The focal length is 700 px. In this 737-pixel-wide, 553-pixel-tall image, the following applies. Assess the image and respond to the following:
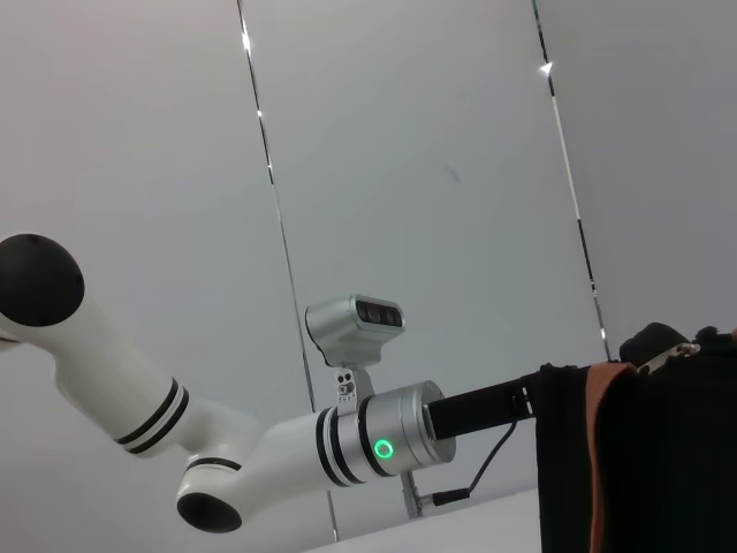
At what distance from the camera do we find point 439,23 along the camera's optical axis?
0.93 meters

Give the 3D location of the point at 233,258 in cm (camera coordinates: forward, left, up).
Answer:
(84.1, 17.2, 2.4)

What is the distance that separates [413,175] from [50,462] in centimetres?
54.2

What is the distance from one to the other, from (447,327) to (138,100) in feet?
1.53

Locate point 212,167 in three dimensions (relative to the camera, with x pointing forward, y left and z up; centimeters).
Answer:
(84.9, 19.9, 13.4)

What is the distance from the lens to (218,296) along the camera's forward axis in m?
0.83

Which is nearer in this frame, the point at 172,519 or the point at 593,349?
the point at 172,519

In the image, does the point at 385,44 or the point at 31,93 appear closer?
the point at 31,93

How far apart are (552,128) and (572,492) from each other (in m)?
0.72

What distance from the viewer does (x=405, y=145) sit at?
0.91 m

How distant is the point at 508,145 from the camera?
934 mm

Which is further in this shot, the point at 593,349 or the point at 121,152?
the point at 593,349

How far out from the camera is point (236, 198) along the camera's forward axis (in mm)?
851

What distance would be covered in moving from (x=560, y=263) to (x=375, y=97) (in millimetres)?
327

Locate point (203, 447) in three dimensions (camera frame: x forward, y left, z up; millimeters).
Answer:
(486, 120, -118)

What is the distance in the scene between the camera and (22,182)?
802mm

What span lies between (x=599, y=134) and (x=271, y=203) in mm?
417

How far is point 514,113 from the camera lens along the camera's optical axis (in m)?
0.94

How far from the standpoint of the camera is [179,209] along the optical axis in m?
0.83

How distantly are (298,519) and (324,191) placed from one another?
0.40 m

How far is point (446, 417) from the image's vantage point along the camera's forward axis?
1.428 feet
